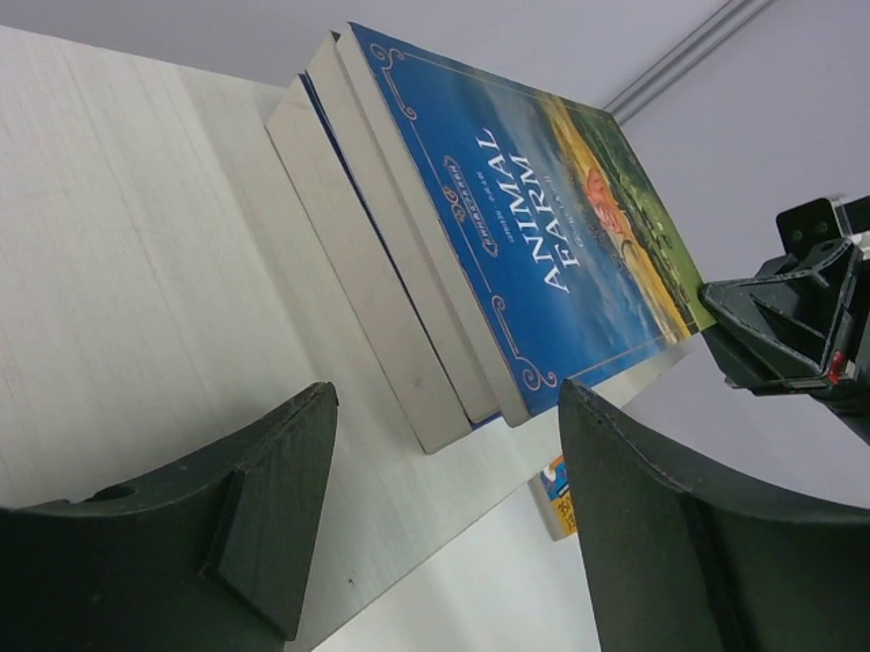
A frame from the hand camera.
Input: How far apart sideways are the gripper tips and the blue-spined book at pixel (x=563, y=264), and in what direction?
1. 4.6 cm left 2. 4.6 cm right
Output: 2. 4.6 cm right
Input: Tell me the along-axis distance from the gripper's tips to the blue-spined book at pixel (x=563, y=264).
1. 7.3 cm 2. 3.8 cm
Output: 1. 7.3 cm
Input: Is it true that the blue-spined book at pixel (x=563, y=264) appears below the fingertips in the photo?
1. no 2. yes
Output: 1. no
